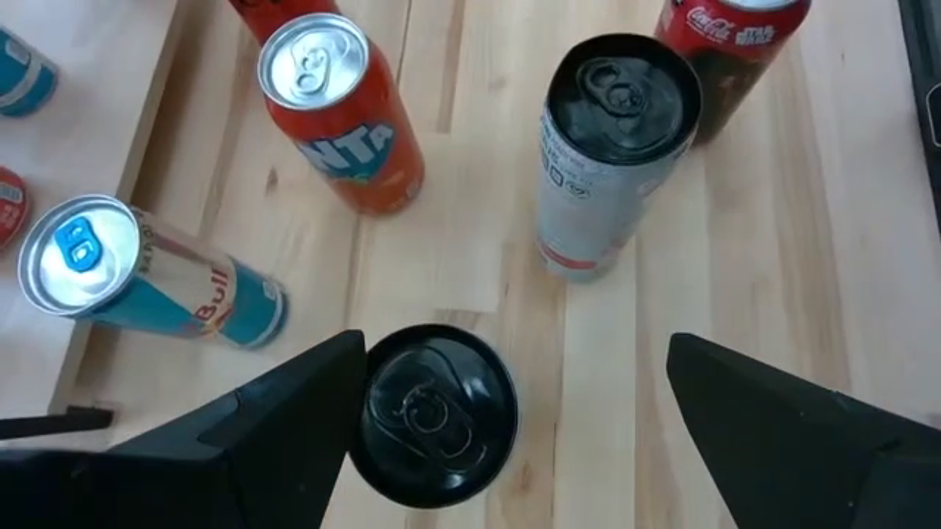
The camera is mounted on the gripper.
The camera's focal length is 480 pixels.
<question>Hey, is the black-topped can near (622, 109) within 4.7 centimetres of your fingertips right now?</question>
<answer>no</answer>
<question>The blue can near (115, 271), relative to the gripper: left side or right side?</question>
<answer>The answer is left.</answer>
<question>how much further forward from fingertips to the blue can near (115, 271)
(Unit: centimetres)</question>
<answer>Around 8.1 centimetres to go.</answer>
